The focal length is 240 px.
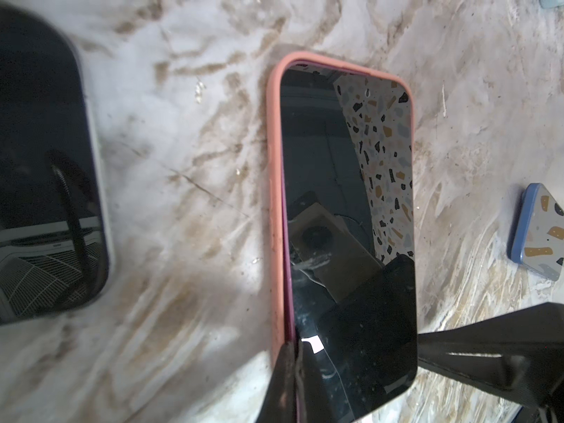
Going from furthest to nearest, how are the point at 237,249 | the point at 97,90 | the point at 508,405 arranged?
the point at 508,405, the point at 237,249, the point at 97,90

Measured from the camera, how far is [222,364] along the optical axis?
0.095 metres

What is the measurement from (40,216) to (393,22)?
159mm

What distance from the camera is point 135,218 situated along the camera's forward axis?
0.261 ft

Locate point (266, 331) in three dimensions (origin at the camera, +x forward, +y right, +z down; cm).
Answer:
(10.2, -0.6, 4.9)

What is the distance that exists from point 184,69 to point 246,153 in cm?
3.1

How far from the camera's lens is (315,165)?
0.325ft

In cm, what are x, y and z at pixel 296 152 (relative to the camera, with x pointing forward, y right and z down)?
(9.7, 0.6, -2.2)

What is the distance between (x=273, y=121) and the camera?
91 mm

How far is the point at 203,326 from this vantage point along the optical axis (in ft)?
0.298

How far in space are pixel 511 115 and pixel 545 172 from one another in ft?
0.327

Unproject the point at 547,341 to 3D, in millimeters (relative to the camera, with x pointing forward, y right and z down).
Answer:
(93, 116, 53)

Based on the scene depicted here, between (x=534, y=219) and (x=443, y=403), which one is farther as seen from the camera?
(x=534, y=219)

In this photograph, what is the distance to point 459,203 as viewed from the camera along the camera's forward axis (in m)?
0.162

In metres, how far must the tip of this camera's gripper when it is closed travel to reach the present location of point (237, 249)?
0.047

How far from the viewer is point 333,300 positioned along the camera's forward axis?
0.098 meters

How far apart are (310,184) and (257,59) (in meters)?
0.048

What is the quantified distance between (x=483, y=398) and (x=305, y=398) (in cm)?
26.7

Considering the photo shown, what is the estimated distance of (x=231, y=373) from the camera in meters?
0.097

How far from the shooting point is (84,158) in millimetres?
68

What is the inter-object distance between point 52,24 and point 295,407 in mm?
118

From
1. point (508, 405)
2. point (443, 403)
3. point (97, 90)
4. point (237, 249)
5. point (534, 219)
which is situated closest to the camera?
point (97, 90)

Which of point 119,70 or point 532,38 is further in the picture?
point 532,38

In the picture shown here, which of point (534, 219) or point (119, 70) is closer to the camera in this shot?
point (119, 70)

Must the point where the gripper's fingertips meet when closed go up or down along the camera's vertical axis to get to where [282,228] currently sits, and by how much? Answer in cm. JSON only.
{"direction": "up", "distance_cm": 4.8}

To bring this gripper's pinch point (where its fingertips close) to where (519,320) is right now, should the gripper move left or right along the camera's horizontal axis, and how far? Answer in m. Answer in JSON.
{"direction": "right", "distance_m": 0.108}

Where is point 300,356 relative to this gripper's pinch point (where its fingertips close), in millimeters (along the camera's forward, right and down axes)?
(-10, 1, -7)
